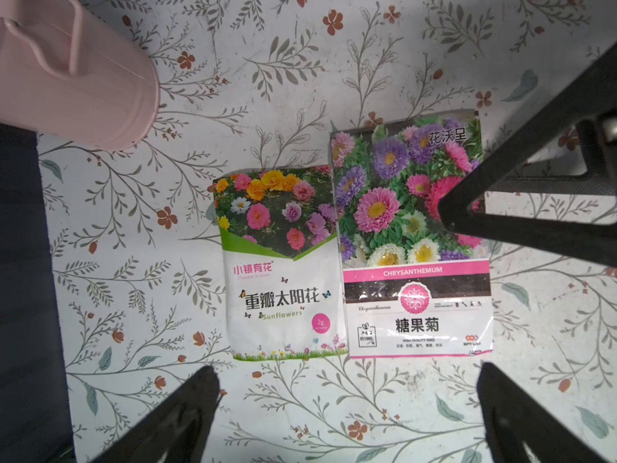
- the mixed-bloom packet at (277, 217) separation from fingertips (m): 0.144
- the yellow flower at (272, 179) separation from fingertips (m): 0.158
